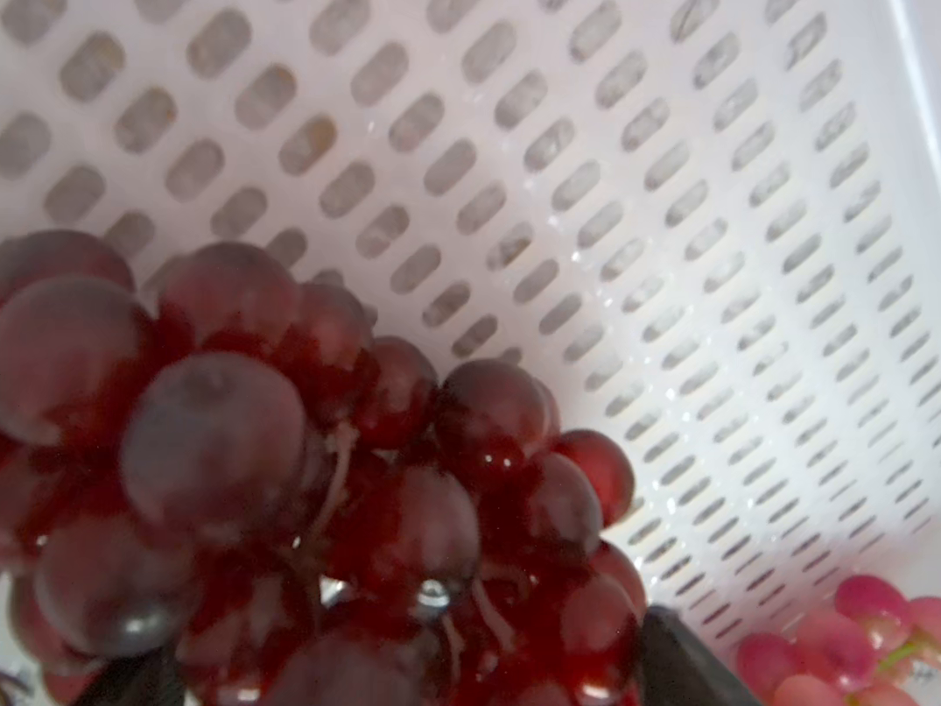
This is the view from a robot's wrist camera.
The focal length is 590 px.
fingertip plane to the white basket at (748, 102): 5.3 cm
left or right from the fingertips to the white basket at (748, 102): Right
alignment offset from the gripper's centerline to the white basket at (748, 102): 6.3 cm to the right / 7.0 cm up
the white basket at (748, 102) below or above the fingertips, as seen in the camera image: Above
